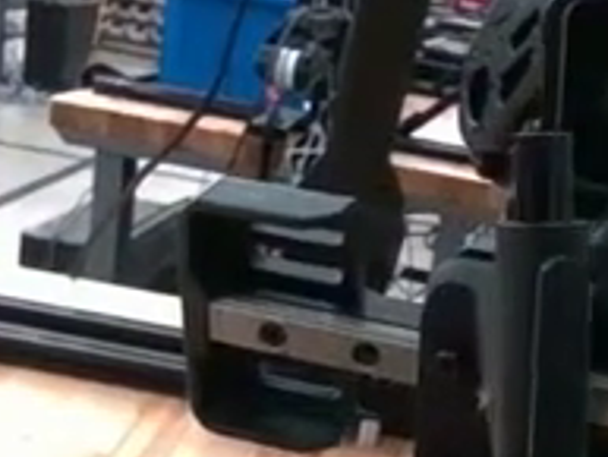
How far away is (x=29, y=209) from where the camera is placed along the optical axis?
3.819 m

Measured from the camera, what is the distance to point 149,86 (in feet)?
6.167

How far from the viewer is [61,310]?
0.758m

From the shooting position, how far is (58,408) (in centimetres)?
65.2

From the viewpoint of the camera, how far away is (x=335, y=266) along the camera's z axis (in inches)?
7.80

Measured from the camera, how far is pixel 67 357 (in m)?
0.701

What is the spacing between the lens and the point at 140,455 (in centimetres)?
60.3

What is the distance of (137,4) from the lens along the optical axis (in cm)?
549.7

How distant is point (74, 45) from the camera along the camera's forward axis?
5495 millimetres

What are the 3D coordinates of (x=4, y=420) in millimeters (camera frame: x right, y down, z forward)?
(-173, 114, 625)

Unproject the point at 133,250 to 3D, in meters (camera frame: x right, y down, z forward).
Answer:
(-0.286, 0.043, 1.849)

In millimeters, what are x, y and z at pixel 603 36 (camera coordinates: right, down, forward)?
(49, -32, 167)
